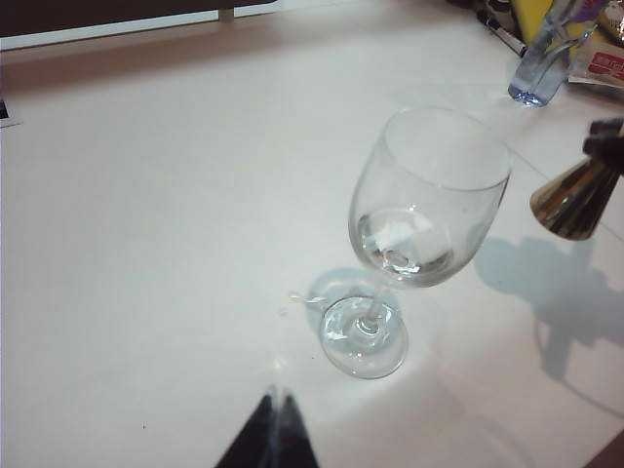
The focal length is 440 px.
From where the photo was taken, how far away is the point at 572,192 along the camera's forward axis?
312 mm

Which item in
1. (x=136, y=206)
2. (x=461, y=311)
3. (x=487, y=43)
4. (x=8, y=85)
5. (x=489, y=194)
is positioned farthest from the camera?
(x=487, y=43)

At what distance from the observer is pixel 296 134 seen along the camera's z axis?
53.0 centimetres

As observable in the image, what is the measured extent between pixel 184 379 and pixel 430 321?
0.207 metres

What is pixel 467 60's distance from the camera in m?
0.703

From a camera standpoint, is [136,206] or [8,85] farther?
[8,85]

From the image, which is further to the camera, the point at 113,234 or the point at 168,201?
the point at 168,201

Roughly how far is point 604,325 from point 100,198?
1.596ft

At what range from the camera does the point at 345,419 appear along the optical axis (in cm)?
32.4

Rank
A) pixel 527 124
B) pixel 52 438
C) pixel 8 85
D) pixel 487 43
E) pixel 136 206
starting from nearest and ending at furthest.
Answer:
pixel 52 438 → pixel 136 206 → pixel 8 85 → pixel 527 124 → pixel 487 43

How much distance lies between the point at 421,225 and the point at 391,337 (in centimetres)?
17.6

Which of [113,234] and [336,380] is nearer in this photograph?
[336,380]

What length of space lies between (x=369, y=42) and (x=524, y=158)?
308 millimetres

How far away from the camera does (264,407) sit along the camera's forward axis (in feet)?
1.056

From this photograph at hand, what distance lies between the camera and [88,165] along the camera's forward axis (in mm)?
452

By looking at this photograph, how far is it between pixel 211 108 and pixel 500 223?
360 millimetres

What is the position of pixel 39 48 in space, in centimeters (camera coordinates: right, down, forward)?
(-36.3, -24.2, 57.3)

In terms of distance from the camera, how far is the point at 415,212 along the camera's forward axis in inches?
8.34

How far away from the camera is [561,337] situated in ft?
1.290

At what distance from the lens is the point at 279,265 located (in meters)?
0.403

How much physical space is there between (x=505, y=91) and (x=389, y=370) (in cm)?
49.6

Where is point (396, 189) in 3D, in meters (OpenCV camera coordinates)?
(0.036, -0.022, 0.211)

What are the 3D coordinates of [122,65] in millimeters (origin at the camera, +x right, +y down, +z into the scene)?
(-254, -218, 571)
